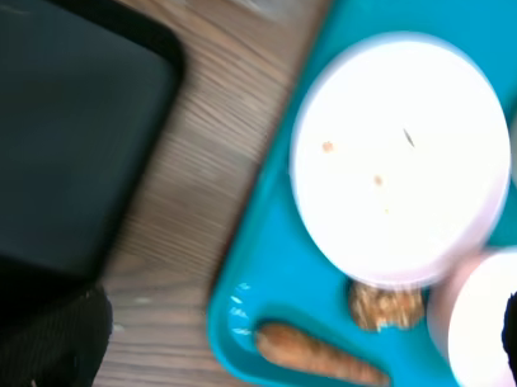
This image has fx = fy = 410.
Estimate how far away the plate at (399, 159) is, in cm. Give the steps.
Real span ≈ 18.4 cm
Opposite edges: (312, 235), (487, 81)
Span in the image = √((487 − 312)² + (235 − 81)²) = 233 px
Distance = focal length × real span ÷ span in the image = 410 × 18.4 ÷ 233 = 32.4 cm
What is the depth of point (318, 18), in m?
0.30
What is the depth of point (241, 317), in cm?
29.3
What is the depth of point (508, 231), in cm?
37.3
